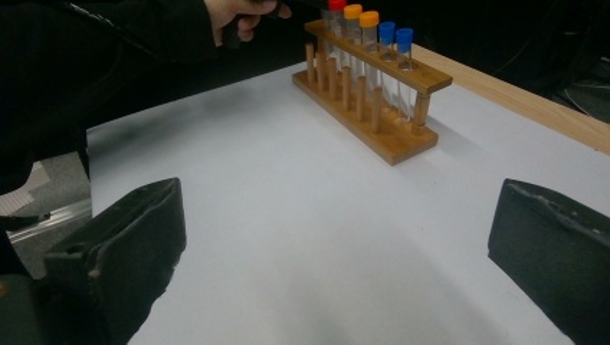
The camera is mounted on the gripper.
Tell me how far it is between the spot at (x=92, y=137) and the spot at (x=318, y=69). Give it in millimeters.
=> Just about 329 millimeters.
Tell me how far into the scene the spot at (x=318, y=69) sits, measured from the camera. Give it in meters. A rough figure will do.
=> Looks like 0.43 meters.
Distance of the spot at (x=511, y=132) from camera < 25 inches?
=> Yes.
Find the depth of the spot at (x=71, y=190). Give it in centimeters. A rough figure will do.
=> It's 129 centimeters away.
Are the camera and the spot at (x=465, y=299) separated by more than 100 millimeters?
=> Yes.
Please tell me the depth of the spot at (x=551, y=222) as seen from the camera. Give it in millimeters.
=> That's 68 millimeters.
